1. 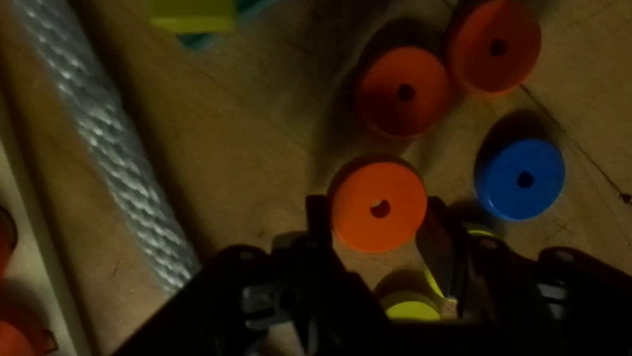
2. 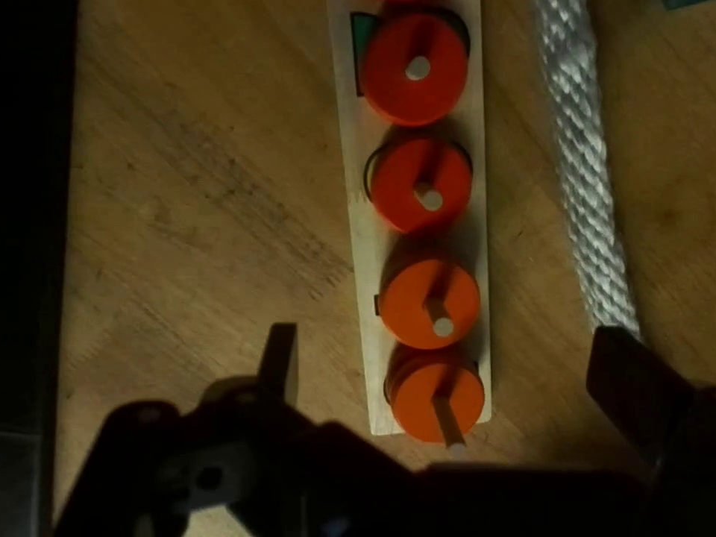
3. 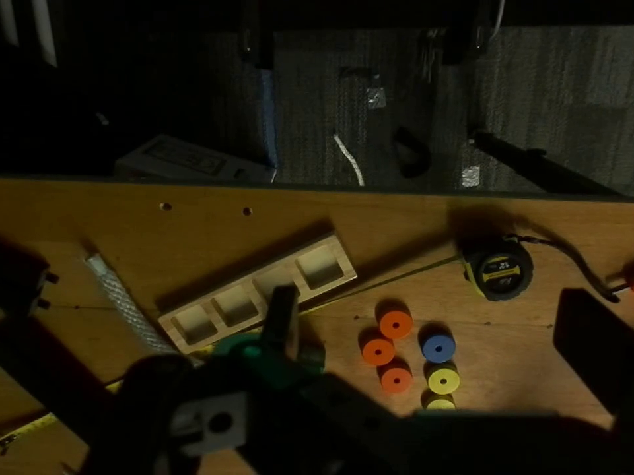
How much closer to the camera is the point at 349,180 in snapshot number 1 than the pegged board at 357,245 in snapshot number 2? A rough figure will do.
6cm.

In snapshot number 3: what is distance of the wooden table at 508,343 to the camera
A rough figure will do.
Approximately 53cm.

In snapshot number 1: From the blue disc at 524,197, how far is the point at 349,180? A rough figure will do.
Approximately 8cm.

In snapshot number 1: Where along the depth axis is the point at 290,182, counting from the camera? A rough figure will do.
Approximately 18cm.

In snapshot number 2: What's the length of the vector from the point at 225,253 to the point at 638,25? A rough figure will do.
Approximately 18cm.

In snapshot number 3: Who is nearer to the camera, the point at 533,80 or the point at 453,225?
The point at 453,225.

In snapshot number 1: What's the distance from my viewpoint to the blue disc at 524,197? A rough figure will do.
Approximately 18cm.

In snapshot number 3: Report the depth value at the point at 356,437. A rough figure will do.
Approximately 8cm.

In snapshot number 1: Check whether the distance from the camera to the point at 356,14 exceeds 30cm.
No.

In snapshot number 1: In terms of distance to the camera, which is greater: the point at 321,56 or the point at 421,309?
The point at 421,309.

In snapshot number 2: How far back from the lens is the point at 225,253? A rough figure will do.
Approximately 22cm.

